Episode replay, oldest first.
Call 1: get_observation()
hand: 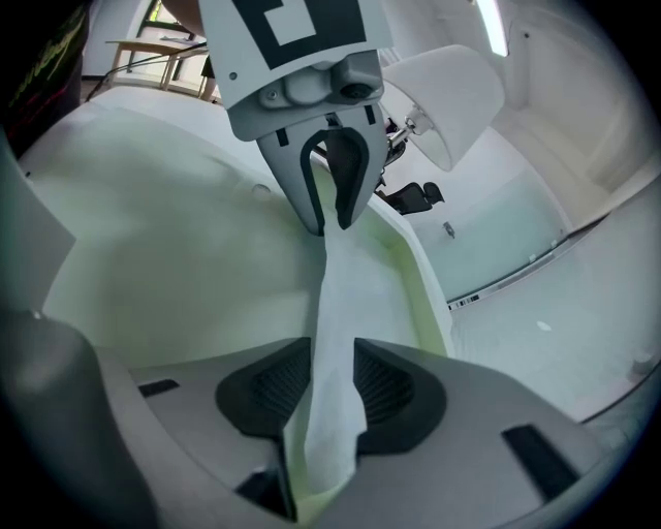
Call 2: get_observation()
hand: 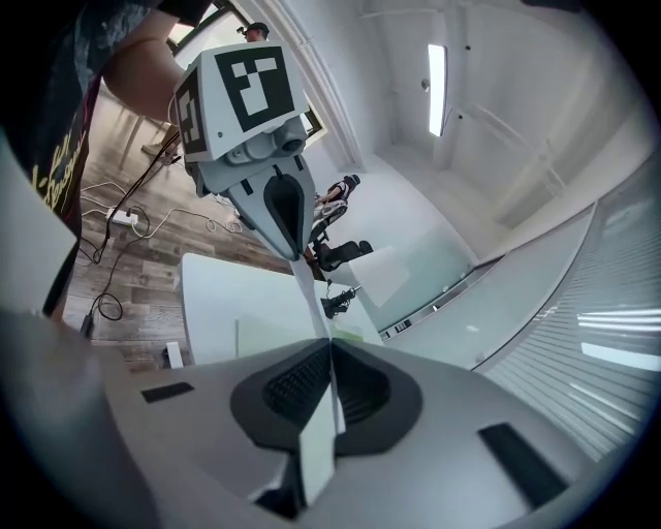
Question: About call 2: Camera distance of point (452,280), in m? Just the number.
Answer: 2.029

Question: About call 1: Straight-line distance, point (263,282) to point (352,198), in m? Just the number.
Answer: 0.110

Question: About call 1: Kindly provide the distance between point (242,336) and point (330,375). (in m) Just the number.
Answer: 0.087

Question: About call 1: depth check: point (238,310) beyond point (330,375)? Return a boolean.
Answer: False

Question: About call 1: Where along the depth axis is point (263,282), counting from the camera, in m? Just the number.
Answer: 0.126

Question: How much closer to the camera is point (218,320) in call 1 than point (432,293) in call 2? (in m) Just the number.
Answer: 1.998

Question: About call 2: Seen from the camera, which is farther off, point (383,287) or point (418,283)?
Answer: point (418,283)

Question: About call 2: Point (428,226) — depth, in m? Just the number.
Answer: 2.332

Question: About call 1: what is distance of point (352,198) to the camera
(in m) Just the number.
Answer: 0.138

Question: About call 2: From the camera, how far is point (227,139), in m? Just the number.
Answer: 0.060

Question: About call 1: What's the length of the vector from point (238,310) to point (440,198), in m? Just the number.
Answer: 1.942

